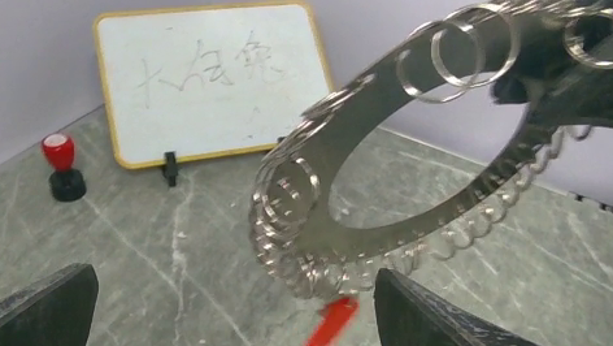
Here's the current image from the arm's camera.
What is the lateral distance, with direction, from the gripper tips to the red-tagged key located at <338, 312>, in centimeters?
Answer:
right by 4.3
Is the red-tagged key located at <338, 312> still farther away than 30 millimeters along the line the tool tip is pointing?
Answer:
Yep
